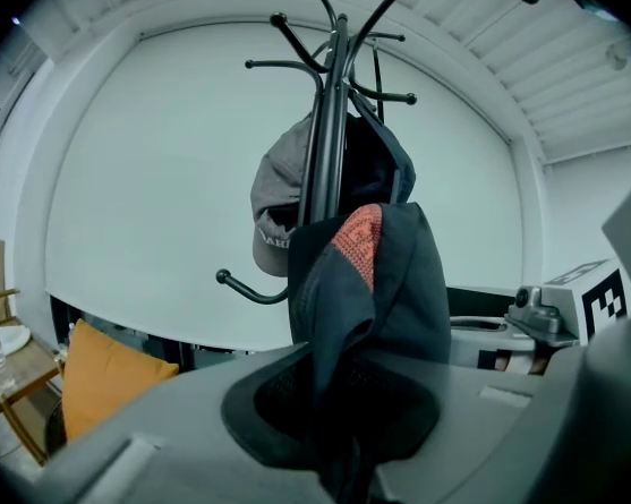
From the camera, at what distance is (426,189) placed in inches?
27.04

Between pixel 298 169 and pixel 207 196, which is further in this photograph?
pixel 207 196

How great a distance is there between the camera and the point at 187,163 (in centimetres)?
49.8

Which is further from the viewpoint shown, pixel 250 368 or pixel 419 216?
pixel 419 216

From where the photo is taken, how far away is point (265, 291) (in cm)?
53.5

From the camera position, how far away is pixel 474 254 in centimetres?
74.0

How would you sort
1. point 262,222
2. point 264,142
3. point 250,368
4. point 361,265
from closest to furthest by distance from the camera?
point 250,368, point 361,265, point 262,222, point 264,142

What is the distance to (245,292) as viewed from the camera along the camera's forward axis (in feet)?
0.698

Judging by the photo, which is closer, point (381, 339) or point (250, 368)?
point (250, 368)

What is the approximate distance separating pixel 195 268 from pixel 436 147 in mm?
1233

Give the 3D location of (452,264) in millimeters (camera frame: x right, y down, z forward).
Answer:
(676, 56, 700)

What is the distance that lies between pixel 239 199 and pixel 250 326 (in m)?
0.419

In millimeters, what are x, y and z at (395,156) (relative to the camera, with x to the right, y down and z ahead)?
(89, -108, 167)

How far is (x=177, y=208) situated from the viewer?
487 mm

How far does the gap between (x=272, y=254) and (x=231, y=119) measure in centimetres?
62.1

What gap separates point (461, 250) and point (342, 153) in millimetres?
906

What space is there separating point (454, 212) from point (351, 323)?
3.209 ft

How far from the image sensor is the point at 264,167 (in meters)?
0.245

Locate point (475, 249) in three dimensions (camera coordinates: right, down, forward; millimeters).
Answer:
(899, -23, 744)

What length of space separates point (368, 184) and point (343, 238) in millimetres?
152

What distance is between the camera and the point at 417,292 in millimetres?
94

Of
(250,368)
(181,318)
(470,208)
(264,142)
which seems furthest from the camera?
(470,208)

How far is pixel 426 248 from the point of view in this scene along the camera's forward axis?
98 millimetres
